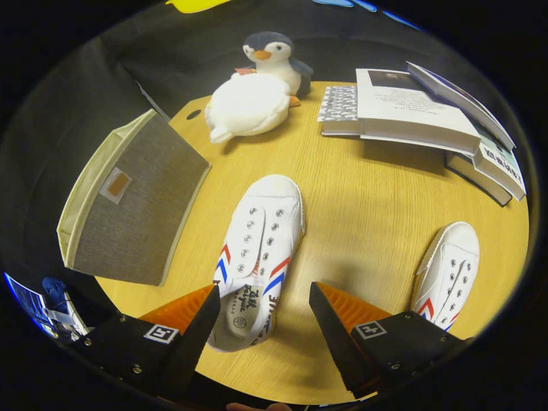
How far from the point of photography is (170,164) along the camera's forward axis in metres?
0.248

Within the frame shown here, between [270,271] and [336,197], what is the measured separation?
0.142m

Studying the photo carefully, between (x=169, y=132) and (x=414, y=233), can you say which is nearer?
(x=414, y=233)

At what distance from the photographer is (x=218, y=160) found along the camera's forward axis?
1.147 ft

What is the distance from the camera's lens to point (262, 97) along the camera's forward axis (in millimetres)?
256

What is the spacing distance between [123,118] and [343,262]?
3.618 ft

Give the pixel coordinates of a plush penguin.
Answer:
[283,71]

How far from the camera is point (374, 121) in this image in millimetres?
175

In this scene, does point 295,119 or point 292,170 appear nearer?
point 292,170

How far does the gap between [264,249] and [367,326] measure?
13.1 cm

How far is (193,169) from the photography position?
0.981ft

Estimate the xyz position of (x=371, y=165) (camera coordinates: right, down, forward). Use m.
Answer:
(0.145, -0.068, 0.246)

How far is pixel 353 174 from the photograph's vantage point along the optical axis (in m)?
0.250

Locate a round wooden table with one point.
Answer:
(366, 193)

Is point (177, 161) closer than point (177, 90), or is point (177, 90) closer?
point (177, 161)

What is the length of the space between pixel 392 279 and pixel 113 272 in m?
0.346

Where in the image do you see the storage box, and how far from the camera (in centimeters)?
(133, 199), 19.0 centimeters

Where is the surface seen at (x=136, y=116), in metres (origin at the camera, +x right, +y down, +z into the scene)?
(-0.706, -0.549, 0.671)

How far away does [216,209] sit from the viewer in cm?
29.4

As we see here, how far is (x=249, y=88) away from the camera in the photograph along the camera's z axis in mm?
255
